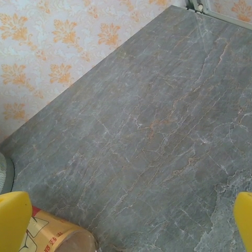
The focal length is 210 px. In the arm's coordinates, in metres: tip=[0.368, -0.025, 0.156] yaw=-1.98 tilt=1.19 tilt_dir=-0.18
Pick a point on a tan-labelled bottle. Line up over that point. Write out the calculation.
Tan-labelled bottle: at (61, 238)
Spot straight below the gripper: (208, 244)
Error right in the image ≈ -0.126 m
Error up in the image ≈ 0.005 m
Image right, in the arm's axes = (cos(yaw), sin(yaw)) = (cos(-1.98), sin(-1.98)) = (-0.398, -0.917)
Image up, in the arm's axes = (-sin(yaw), cos(yaw)) = (0.917, -0.398)
Move = error right × image right + error up × image up = -0.126 × (-0.398, -0.917) + 0.005 × (0.917, -0.398) = (0.055, 0.114) m
Target = tip + move = (0.368, -0.025) + (0.055, 0.114) = (0.423, 0.089) m
Distance to move = √(0.055² + 0.114²) = 0.127 m
Lined up before moving (within 0.02 m)? 0.127 ≥ 0.02, so no
